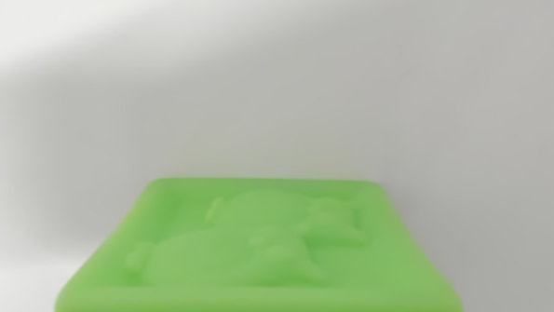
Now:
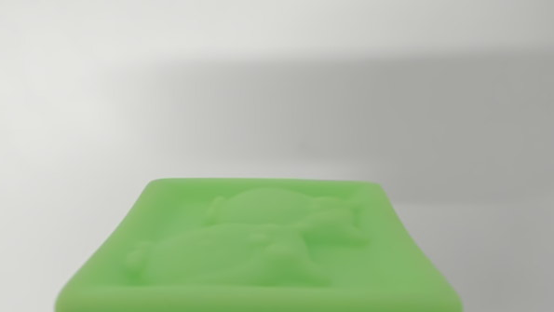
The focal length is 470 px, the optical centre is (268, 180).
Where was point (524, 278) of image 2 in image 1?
out of view
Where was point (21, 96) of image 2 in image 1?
out of view
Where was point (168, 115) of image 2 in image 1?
out of view
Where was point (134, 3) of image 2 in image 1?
out of view
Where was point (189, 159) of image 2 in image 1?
out of view
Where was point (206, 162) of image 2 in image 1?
out of view
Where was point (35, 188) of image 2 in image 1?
out of view
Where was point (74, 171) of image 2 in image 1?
out of view
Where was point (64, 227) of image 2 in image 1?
out of view
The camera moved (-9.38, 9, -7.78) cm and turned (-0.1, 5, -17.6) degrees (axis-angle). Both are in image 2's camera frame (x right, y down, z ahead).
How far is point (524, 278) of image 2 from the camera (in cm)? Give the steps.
Match in image 1: out of view, so can't triangulate
Estimated depth: about 23.2 cm
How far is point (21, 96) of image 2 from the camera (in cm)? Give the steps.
Match in image 1: out of view, so can't triangulate
Estimated depth: about 20.7 cm
